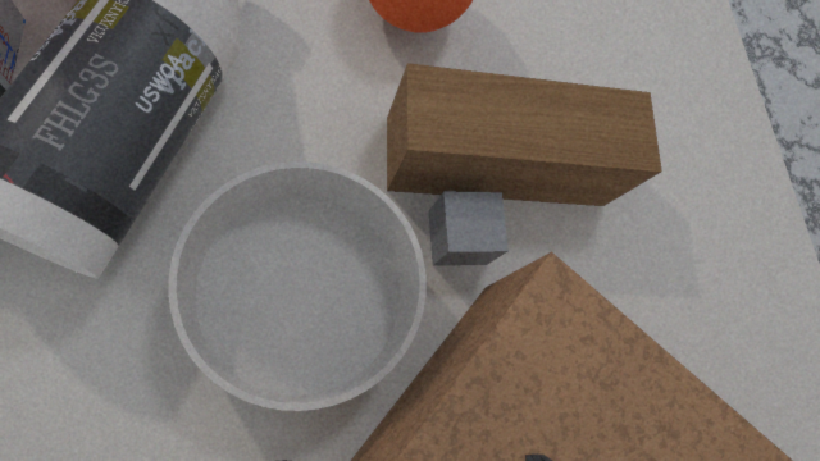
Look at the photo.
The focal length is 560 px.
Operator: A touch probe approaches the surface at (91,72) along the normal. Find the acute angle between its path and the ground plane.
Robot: 85 degrees
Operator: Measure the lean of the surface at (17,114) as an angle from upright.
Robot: 71 degrees
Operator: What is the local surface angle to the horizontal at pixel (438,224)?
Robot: 90 degrees
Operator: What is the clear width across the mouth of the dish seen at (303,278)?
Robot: 10 centimeters
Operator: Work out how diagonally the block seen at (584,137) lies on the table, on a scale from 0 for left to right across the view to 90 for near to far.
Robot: 0 degrees
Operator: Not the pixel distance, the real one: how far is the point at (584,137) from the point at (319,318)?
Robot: 15 centimeters
